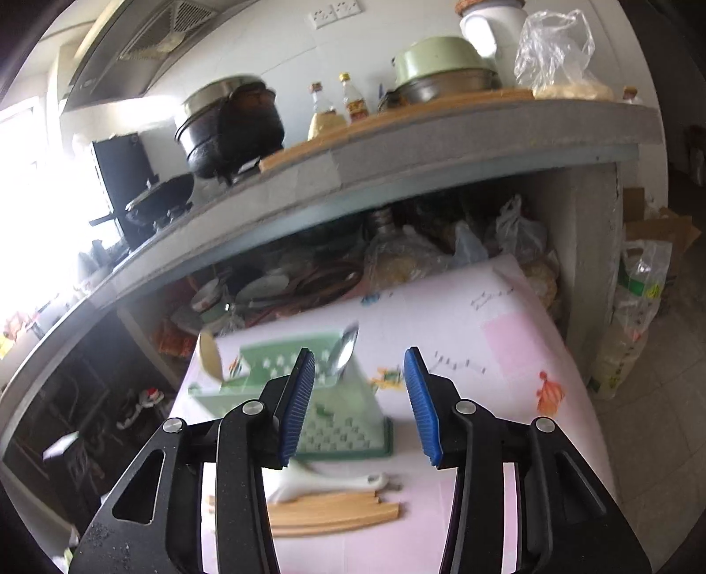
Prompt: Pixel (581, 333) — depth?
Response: 49.8 centimeters

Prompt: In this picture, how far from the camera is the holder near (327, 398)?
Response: 19.5 centimeters

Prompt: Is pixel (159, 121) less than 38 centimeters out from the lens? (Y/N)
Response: N

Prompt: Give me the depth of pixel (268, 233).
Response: 45.4 centimeters

